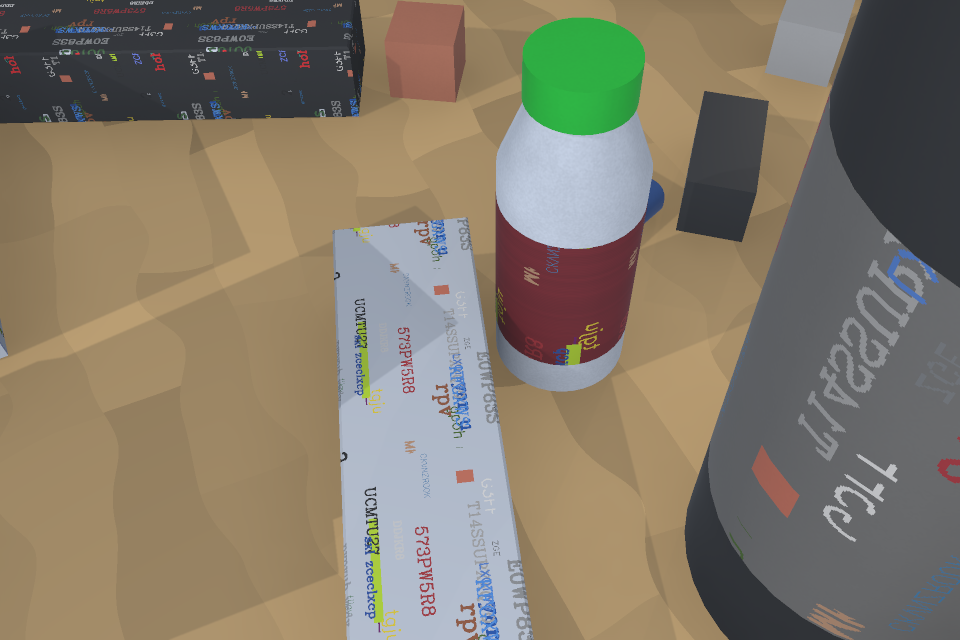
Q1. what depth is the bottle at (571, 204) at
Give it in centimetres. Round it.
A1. 25

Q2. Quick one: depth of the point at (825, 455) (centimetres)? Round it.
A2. 18

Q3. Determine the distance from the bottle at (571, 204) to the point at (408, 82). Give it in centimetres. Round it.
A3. 18

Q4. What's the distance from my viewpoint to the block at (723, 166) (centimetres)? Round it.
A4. 34

